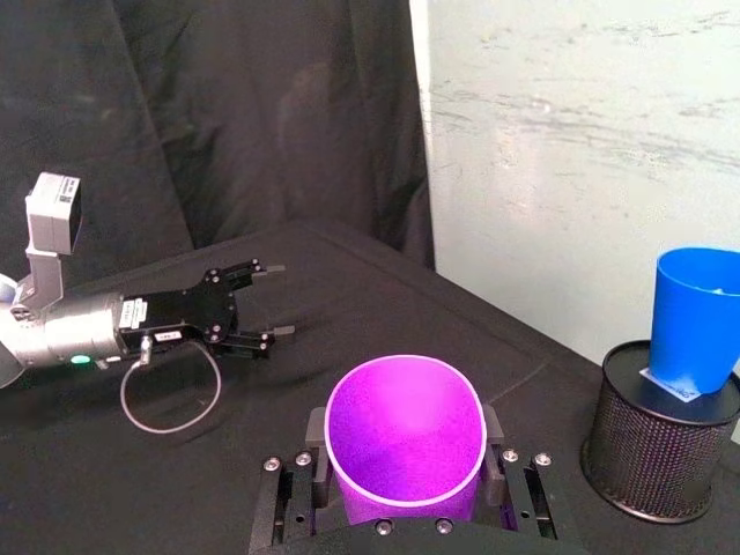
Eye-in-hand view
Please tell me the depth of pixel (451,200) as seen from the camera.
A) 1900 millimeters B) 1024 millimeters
B) 1024 millimeters

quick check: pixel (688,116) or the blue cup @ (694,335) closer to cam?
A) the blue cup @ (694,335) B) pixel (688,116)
A) the blue cup @ (694,335)

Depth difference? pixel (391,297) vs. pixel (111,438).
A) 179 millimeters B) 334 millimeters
A) 179 millimeters

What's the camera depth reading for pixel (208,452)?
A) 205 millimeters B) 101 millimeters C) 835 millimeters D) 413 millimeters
D) 413 millimeters

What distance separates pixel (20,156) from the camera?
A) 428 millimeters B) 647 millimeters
B) 647 millimeters

